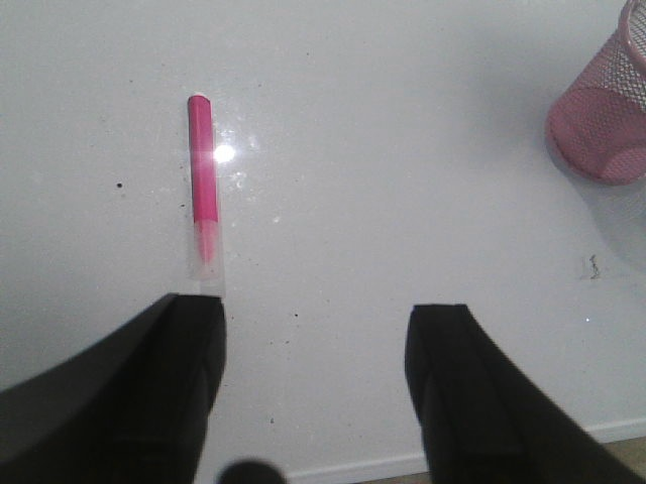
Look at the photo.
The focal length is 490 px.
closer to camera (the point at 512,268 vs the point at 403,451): point at 403,451
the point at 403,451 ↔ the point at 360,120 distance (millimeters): 217
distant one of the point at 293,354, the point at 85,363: point at 293,354
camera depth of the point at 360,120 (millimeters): 358
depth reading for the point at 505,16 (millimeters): 406
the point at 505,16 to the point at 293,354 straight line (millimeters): 317
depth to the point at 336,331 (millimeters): 298
